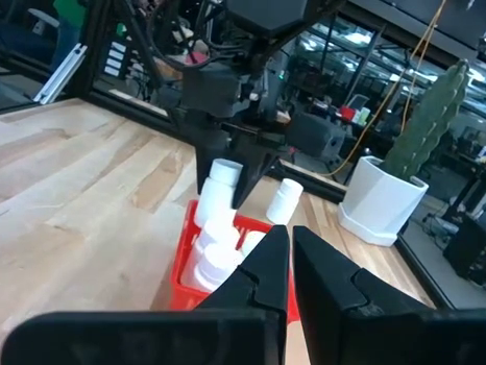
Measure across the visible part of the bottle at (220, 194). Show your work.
Real span ~ 5.5 cm
Edges: (214, 217), (230, 160)
Apparent span = sqrt((230 - 214)**2 + (217 - 160)**2) = 59 px
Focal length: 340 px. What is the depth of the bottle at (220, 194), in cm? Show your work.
Distance from the camera = focal length * real span / apparent span = 340 * 5.5 / 59 = 31.7 cm
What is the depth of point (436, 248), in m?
3.529
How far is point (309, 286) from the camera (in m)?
0.081
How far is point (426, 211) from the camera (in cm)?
406.8
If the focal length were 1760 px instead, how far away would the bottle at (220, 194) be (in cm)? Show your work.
Distance from the camera = focal length * real span / apparent span = 1760 * 5.5 / 59 = 164.1 cm
